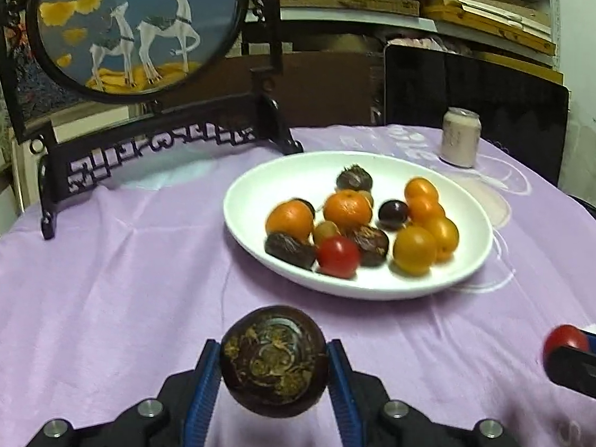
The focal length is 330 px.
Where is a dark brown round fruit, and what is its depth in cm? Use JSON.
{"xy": [274, 361], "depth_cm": 10.4}
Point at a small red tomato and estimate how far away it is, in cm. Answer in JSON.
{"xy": [337, 256], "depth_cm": 23.2}
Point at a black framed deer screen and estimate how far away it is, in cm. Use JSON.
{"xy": [140, 12], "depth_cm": 30.4}
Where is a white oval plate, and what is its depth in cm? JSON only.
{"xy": [473, 258], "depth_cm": 22.8}
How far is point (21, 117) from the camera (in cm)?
30.4
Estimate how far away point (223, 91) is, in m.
1.042
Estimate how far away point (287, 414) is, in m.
0.106
